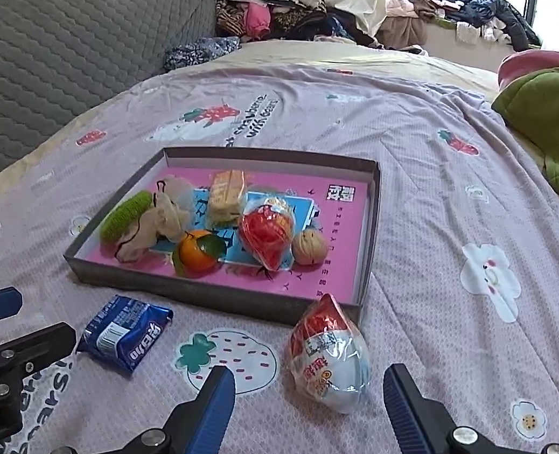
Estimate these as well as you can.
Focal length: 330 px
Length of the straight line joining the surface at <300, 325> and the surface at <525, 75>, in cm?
72.6 centimetres.
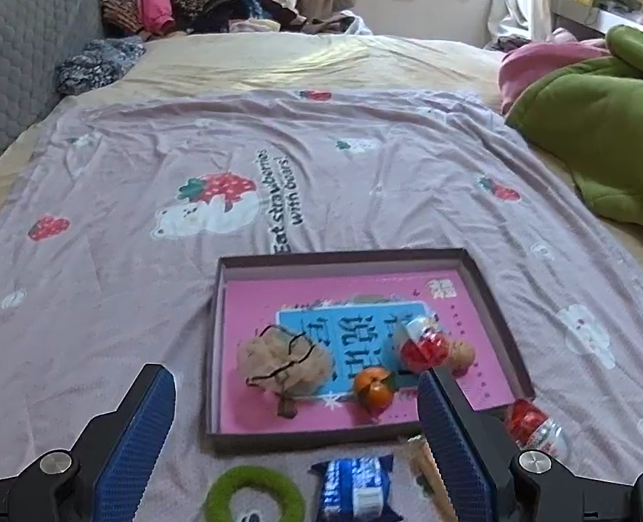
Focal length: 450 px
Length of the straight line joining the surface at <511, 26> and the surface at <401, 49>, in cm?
159.8 centimetres.
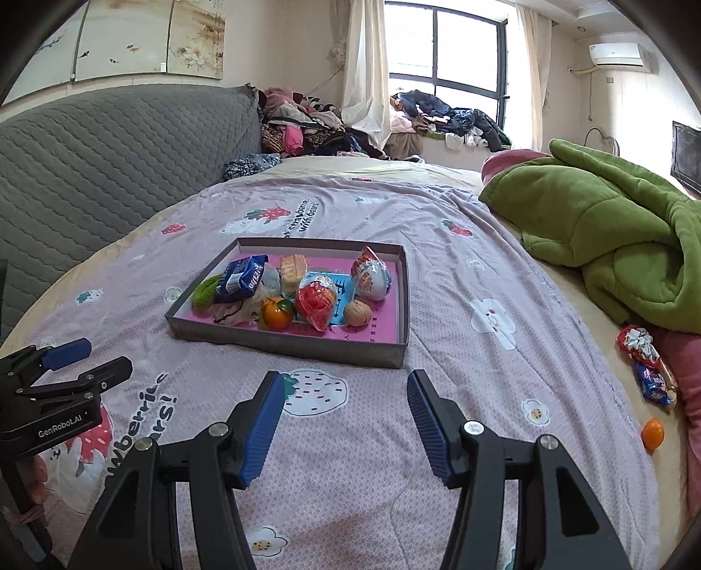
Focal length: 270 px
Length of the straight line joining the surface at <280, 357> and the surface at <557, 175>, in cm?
68.6 centimetres.
